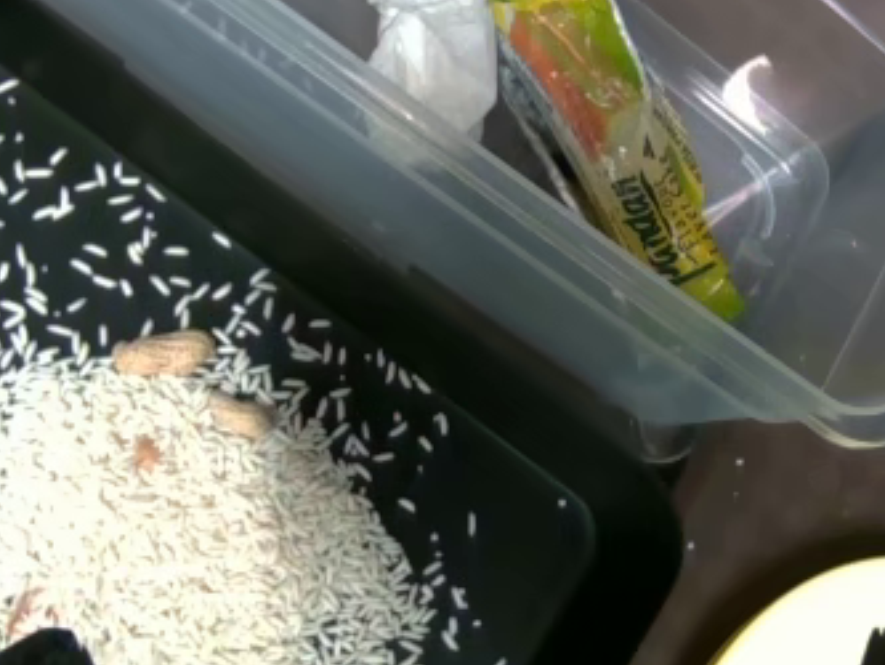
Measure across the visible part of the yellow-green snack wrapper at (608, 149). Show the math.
Actual size ≈ 3.9 cm
Edges: (571, 168), (676, 117)
Size in pixels = √((676 - 571)² + (168 - 117)²) = 117 px
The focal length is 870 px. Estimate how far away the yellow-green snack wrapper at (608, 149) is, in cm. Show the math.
Distance from the camera = focal length · actual size / size in pixels = 870 · 3.9 / 117 = 29.0 cm
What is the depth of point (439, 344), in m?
0.261
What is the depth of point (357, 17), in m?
0.286
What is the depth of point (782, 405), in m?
0.199
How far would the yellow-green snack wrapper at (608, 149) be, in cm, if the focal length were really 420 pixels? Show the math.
Distance from the camera = focal length · actual size / size in pixels = 420 · 3.9 / 117 = 14.0 cm
